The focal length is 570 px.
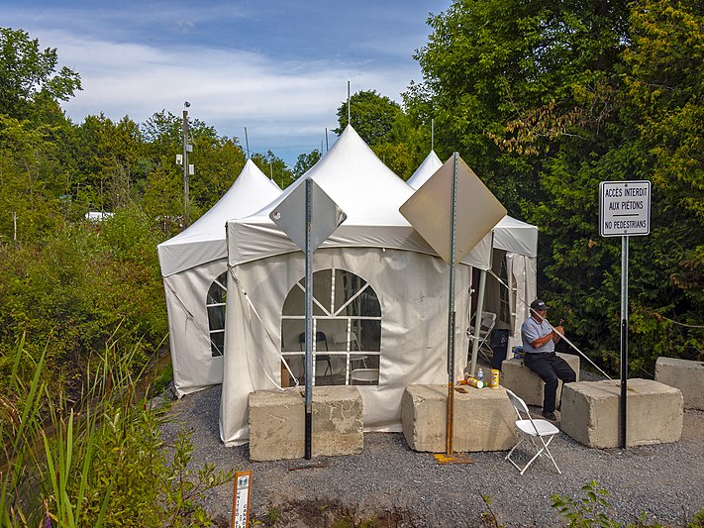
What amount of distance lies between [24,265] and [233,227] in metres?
6.08

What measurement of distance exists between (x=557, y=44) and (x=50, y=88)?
2425 cm

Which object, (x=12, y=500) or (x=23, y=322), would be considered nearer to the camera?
(x=12, y=500)

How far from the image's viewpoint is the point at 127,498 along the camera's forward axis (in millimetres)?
2948

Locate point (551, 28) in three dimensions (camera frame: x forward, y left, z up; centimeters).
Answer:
(1341, -475, 562)

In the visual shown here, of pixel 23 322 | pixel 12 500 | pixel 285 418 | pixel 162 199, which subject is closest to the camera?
pixel 12 500

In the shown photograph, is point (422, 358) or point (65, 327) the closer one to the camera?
point (422, 358)

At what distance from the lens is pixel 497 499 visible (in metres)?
4.80

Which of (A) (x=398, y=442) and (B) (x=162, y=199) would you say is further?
(B) (x=162, y=199)

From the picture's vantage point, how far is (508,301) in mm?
10194

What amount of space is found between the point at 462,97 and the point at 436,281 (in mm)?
9033

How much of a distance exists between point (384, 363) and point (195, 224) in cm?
533

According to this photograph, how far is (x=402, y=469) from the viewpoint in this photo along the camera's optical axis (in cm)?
549

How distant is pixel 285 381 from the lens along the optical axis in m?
6.65

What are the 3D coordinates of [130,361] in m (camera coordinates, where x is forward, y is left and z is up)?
(2.82, 1.10, -0.48)

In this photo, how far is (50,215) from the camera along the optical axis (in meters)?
18.3

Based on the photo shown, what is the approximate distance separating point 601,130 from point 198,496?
997cm

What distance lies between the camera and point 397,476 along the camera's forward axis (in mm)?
5305

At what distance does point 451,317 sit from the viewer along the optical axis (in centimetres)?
570

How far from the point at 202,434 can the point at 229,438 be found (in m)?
0.64

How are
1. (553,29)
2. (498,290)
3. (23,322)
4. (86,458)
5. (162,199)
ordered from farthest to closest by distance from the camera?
(162,199)
(553,29)
(498,290)
(23,322)
(86,458)

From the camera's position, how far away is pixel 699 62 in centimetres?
832

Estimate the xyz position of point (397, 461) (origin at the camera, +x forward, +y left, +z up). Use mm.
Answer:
(5691, -460, -1984)
